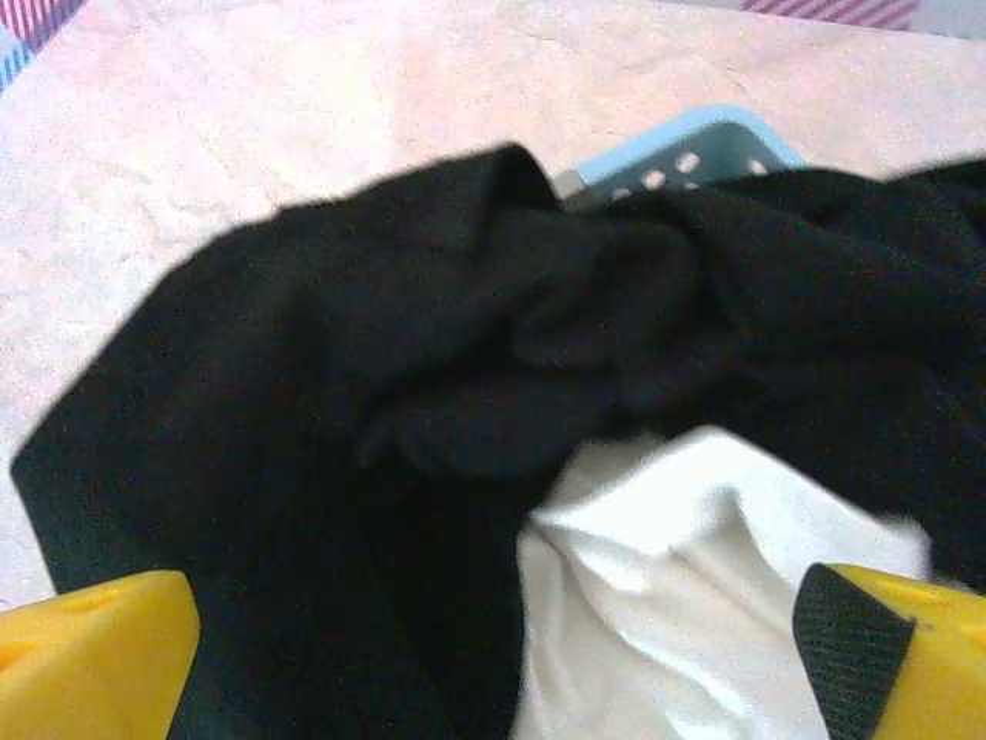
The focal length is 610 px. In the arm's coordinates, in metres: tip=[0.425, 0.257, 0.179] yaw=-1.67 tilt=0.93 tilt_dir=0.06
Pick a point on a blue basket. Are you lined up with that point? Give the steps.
Blue basket: pixel (717, 142)
Going straight down, the gripper lands at: (550, 627)
Error right in the picture ≈ 0.068 m
Error up in the picture ≈ 0.164 m
Picture right, in the arm's axes = (cos(yaw), sin(yaw)) = (cos(-1.67), sin(-1.67)) = (-0.099, -0.995)
Picture up, in the arm's axes = (-sin(yaw), cos(yaw)) = (0.995, -0.099)
Move = error right * picture right + error up * picture up = 0.068 * (-0.099, -0.995) + 0.164 * (0.995, -0.099) = (0.156, -0.084) m
Target = tip + move = (0.425, 0.257) + (0.156, -0.084) = (0.581, 0.173) m
Length of the move = sqrt(0.156^2 + (-0.084)^2) = 0.177 m
Lined up (within 0.02 m)? 0.177 >= 0.02, so no
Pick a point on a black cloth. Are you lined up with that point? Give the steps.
Black cloth: pixel (327, 424)
Going straight down, the gripper lands at: (550, 627)
Error right in the picture ≈ -0.038 m
Error up in the picture ≈ 0.036 m
Picture right, in the arm's axes = (cos(yaw), sin(yaw)) = (cos(-1.67), sin(-1.67)) = (-0.099, -0.995)
Picture up, in the arm's axes = (-sin(yaw), cos(yaw)) = (0.995, -0.099)
Move = error right * picture right + error up * picture up = -0.038 * (-0.099, -0.995) + 0.036 * (0.995, -0.099) = (0.040, 0.034) m
Target = tip + move = (0.425, 0.257) + (0.040, 0.034) = (0.465, 0.291) m
Length of the move = sqrt(0.040^2 + 0.034^2) = 0.052 m
Lined up (within 0.02 m)? 0.052 >= 0.02, so no
